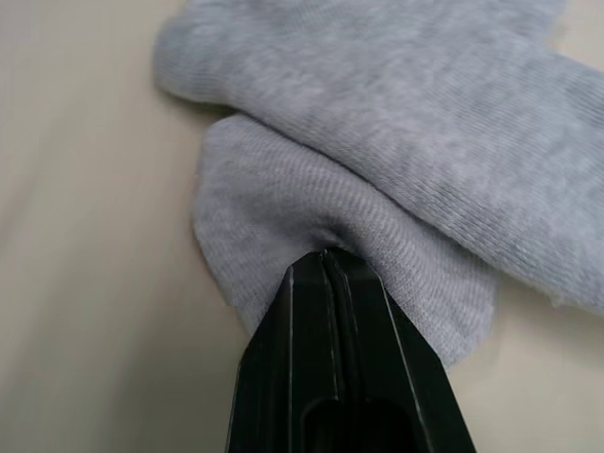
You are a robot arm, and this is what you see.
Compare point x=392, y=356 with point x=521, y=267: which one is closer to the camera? point x=392, y=356
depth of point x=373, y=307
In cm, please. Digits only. 6.8
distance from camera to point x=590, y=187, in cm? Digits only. 9.4
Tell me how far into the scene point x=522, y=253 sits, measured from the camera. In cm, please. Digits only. 8.0
